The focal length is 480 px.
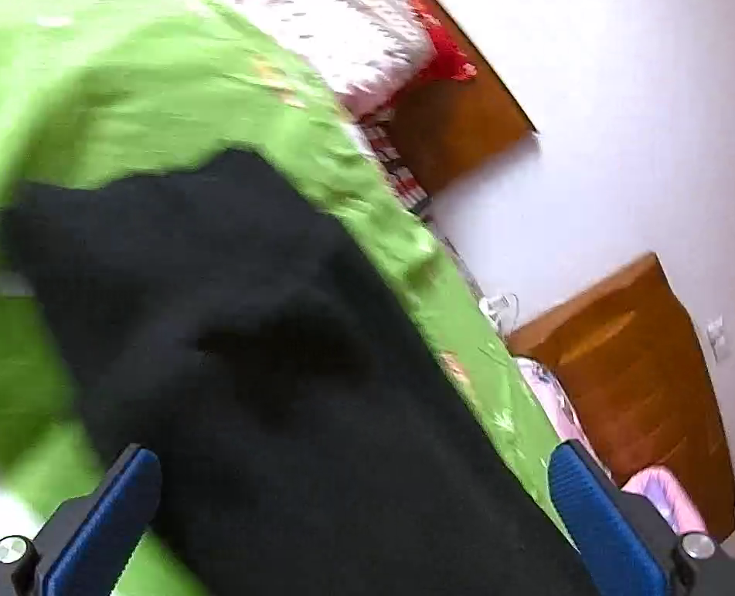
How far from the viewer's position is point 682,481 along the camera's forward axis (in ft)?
5.71

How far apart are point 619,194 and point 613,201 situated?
0.04 metres

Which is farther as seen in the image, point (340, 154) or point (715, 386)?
point (715, 386)

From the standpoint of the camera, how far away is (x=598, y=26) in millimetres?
1324

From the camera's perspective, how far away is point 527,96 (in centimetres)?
148.0

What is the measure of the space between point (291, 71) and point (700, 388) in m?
2.01

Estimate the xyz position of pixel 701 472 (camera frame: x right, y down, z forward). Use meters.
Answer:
(1.585, 0.801, 1.742)

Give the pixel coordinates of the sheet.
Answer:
(35,101)

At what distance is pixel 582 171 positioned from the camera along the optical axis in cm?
153.3

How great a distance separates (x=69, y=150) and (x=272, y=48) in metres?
0.29

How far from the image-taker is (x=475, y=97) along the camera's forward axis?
1482 mm

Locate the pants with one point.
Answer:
[297, 394]

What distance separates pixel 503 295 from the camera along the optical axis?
1.59 metres

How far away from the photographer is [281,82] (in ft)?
1.11

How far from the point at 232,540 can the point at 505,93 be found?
1621 mm

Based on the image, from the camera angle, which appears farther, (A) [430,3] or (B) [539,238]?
(B) [539,238]

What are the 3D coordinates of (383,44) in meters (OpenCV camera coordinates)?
(0.044, -0.646, 1.096)

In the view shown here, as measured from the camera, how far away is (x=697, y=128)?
136.6 cm

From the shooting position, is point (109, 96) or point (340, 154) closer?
point (109, 96)
